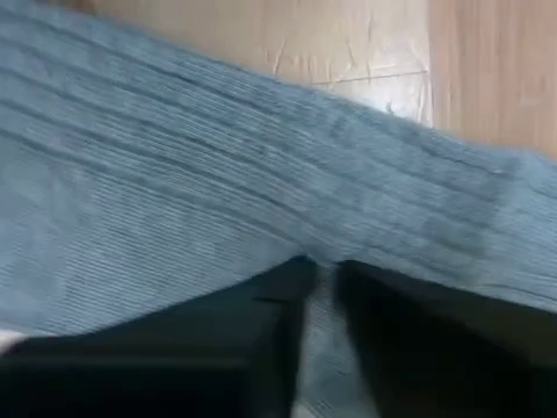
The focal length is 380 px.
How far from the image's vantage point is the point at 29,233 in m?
0.104

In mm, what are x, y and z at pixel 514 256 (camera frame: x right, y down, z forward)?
(67, 13, 104)

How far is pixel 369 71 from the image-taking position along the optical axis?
3.92 inches

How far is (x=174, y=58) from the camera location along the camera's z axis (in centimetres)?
9.6

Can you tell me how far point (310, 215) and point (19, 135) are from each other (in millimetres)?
79

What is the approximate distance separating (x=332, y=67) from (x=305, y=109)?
0.013 meters

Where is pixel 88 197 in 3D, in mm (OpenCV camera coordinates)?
(-51, -3, 102)

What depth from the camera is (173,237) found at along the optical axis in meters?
0.104

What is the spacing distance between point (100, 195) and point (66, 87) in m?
0.029

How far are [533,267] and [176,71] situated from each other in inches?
4.40

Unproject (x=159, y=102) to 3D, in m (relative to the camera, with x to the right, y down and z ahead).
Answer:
(-0.031, -0.027, 0.098)

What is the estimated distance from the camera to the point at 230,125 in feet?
0.324

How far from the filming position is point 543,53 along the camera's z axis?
99mm

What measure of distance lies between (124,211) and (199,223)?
0.067ft

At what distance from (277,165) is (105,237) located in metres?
0.052

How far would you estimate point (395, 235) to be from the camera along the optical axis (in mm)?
103

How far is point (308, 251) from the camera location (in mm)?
104

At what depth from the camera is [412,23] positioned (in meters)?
0.098
